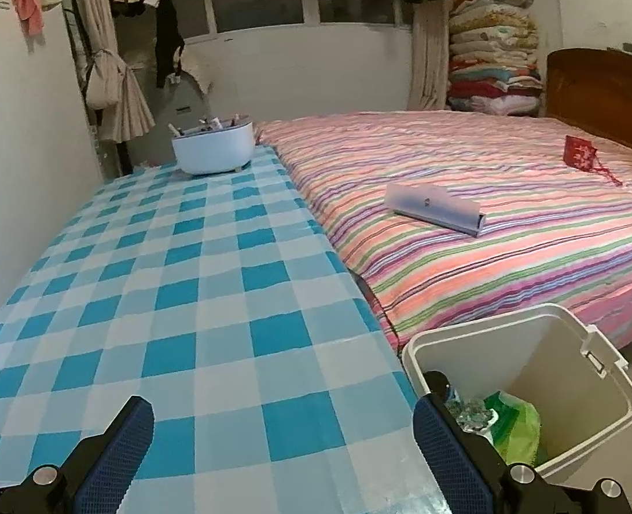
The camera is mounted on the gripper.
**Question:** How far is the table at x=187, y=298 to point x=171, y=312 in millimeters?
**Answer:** about 30 millimeters

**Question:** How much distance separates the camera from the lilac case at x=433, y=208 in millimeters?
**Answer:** about 504 millimeters

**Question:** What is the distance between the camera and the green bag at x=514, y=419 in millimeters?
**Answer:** about 303 millimeters

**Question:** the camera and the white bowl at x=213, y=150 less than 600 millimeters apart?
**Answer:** no

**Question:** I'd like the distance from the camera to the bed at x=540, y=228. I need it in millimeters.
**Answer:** about 510 millimeters

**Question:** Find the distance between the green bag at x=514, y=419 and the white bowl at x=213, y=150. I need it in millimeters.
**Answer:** about 818 millimeters

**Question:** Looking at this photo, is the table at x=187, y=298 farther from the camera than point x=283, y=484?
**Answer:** yes

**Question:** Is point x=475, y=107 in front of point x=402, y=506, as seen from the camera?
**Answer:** no

